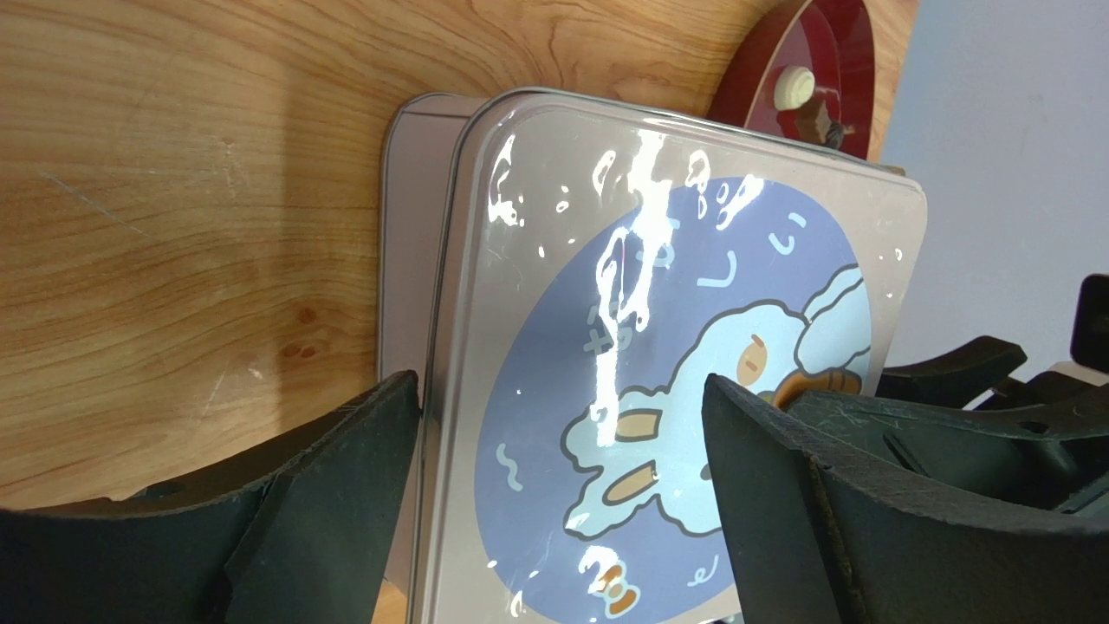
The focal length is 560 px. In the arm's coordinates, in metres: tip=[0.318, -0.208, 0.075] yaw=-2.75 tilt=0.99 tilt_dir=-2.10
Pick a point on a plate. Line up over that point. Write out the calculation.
Plate: pixel (768, 59)
Spot straight below the gripper: (559, 389)
Error right in the image: about 0.218 m
Error up in the image: about 0.098 m
Image right, in the arm's axes = (cos(yaw), sin(yaw)) = (cos(-2.75), sin(-2.75)) = (-0.924, -0.382)
Image up, in the arm's axes = (-sin(yaw), cos(yaw)) = (0.382, -0.924)
Move = error right * image right + error up * image up = 0.218 * (-0.924, -0.382) + 0.098 * (0.382, -0.924) = (-0.164, -0.174) m
New position = tip + move = (0.318, -0.208) + (-0.164, -0.174) = (0.154, -0.382) m
Distance to move = sqrt((-0.164)^2 + (-0.174)^2) = 0.239 m
Lined up before moving (within 0.02 m)? 0.239 >= 0.02, so no
